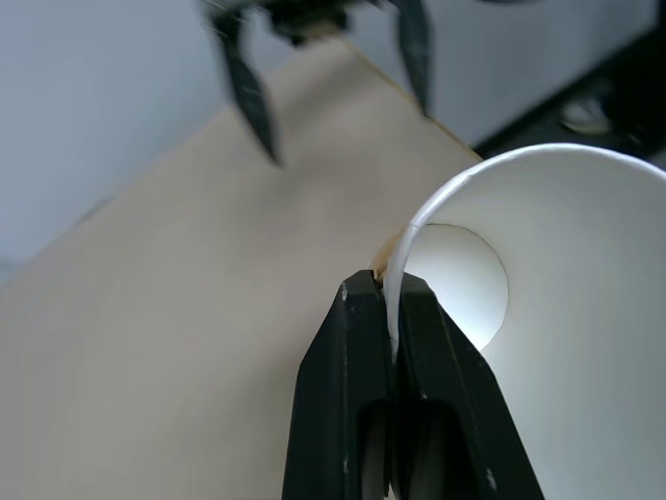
From the camera, the spot at (631, 55) is more distant than the spot at (474, 372) by 80 centimeters.
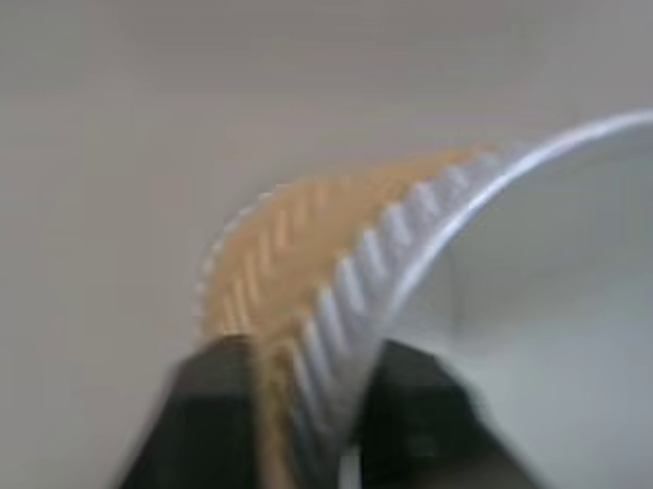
From the camera, the spot at (386, 42) is more distant than the spot at (417, 389) by 12 centimeters.
